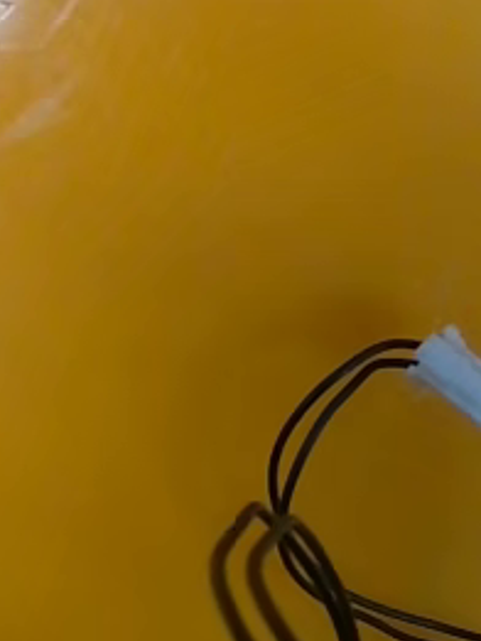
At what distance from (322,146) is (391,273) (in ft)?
0.044

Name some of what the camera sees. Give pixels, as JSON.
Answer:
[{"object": "thin black cable", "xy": [339, 600]}]

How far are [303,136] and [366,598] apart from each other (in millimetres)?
46

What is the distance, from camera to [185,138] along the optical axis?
85 millimetres

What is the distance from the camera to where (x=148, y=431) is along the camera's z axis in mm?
91

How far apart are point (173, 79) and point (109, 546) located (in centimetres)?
4.5

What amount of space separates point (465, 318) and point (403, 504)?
0.019m

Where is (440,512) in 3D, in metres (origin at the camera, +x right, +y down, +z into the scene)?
(0.020, 0.019, 0.096)

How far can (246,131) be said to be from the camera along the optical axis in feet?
0.280

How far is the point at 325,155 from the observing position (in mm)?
87

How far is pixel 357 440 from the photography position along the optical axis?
0.307ft

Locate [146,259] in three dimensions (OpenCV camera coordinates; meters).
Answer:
(-0.009, -0.006, 0.087)

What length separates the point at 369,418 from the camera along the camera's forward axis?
93 mm

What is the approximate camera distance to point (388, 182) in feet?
0.289

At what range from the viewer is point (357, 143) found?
0.087 m
